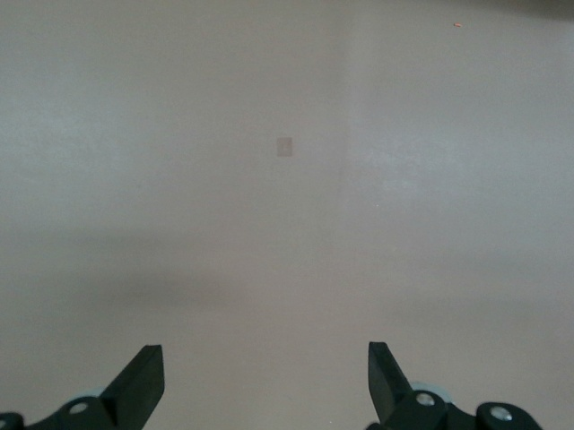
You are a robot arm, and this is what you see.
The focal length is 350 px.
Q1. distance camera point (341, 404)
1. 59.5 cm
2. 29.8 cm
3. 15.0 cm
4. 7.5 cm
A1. 1.

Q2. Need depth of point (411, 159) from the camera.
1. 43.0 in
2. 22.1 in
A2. 2.

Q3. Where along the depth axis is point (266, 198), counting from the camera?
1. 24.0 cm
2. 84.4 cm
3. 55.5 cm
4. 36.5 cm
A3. 3.

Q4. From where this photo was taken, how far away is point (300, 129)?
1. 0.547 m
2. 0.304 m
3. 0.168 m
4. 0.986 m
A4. 1.

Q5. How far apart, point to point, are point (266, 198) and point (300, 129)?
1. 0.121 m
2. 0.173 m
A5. 1.

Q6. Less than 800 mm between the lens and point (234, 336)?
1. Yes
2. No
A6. 1.

